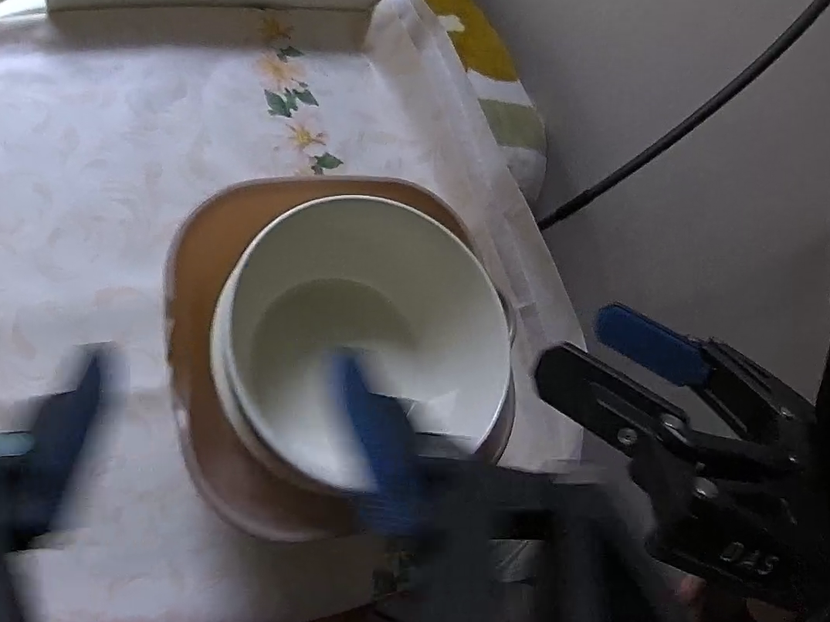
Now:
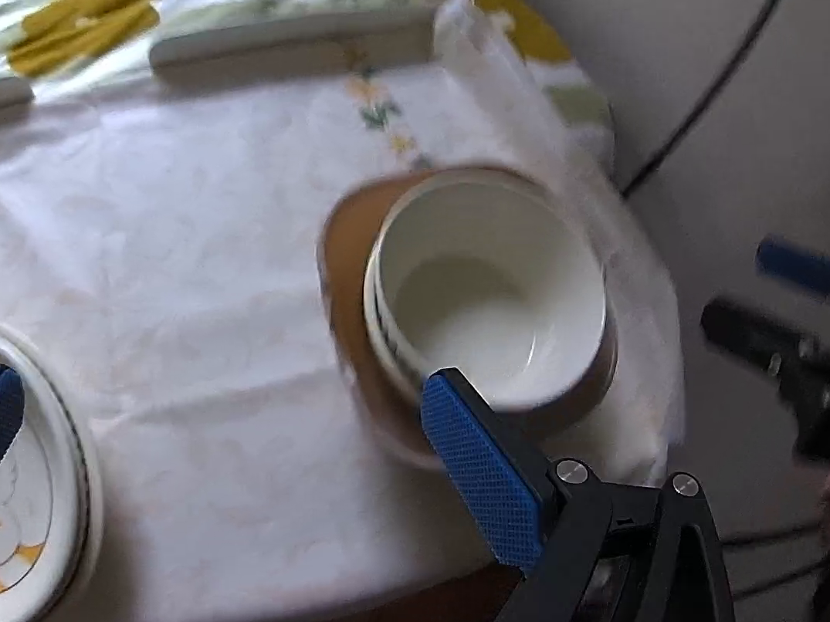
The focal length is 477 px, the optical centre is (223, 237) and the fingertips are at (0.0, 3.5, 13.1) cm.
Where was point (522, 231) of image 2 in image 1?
[423, 266]
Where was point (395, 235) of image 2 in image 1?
[264, 254]
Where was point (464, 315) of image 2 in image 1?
[337, 354]
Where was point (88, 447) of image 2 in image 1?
out of view
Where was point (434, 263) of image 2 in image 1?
[312, 288]
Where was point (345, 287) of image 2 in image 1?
[199, 303]
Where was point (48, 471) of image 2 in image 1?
out of view
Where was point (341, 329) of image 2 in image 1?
[182, 354]
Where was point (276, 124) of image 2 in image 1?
[168, 93]
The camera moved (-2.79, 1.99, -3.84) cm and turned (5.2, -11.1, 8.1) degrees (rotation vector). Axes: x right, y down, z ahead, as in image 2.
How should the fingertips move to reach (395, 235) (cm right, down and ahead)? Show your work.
Match in image 1: (264, 254)
Lens distortion: small
With the camera's turn undone = (264, 254) rotated by (-5.2, 11.1, -8.1) degrees = (366, 286)
Parallax in y = 286 − 235 = 51 px
Pixels from centre = 286 − 237 = 49 px
Depth = (focal length × move down − pixels from centre × move ahead) / parallax = (477 × 1.99 − 49 × (-3.84)) / 51 = (949.23 − (-188.16)) / 51 = 1137.39 / 51 = 22.3 cm
Right of the camera ≈ 8.5 cm
Down from the camera ≈ -0.1 cm
Offset = (right, down, depth) − fingertips = (8.5, -0.1, 22.3) − (0.0, 3.5, 13.1) = (8.5, -3.6, 9.2) cm
If I closed now, would that point be between the fingertips? no
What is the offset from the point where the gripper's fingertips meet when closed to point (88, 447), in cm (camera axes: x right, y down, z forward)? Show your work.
Match in image 1: out of view, so can't triangulate
Estimated depth ≈ 22.2 cm
Right of the camera ≈ -6.9 cm
Down from the camera ≈ 10.8 cm
Offset = (right, down, depth) − fingertips = (-6.9, 10.8, 22.2) − (0.0, 3.5, 13.1) = (-6.9, 7.3, 9.1) cm
If I closed now, would that point be between the fingertips? no
